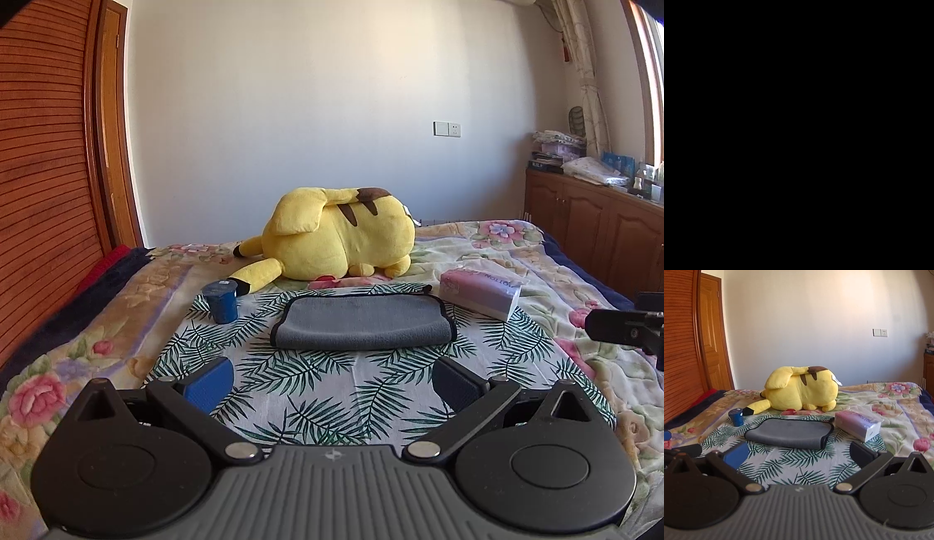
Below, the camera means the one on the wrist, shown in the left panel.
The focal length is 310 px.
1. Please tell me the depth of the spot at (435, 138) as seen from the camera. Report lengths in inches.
62.8 in
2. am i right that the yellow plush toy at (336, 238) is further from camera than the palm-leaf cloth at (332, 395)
yes
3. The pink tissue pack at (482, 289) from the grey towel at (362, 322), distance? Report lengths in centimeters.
23.8 cm
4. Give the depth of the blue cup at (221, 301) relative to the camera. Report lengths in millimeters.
539 mm
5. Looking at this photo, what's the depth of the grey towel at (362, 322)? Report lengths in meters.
0.533 m
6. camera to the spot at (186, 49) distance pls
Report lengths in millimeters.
1260 mm
